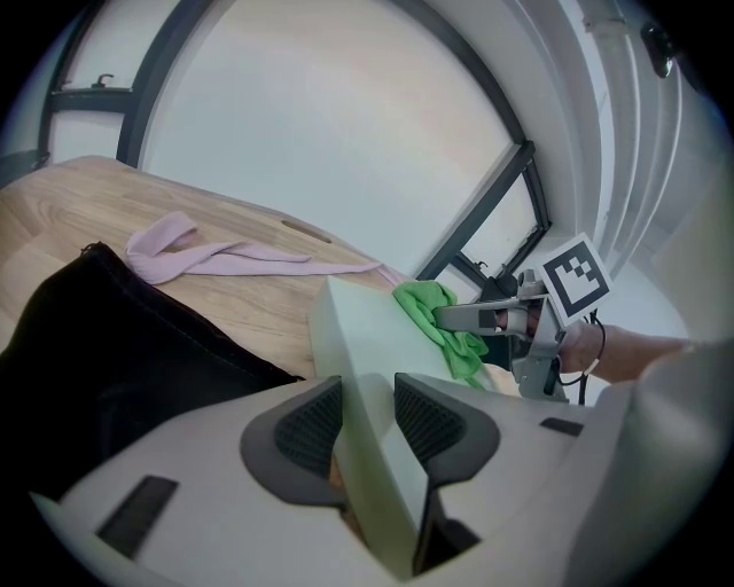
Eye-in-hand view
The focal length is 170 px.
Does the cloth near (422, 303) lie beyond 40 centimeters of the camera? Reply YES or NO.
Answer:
NO.
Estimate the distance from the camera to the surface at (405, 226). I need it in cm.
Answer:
87.0 centimeters.
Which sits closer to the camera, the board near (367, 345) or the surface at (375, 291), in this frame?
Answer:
The board near (367, 345).
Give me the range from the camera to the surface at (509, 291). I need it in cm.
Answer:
108.8 centimeters.
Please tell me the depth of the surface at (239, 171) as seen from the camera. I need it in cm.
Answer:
50.1 centimeters.
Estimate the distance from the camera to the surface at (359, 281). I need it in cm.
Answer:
33.1 centimeters.
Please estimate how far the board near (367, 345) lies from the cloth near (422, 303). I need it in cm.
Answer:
10.7 centimeters.
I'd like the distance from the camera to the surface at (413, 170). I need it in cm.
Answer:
68.0 centimeters.
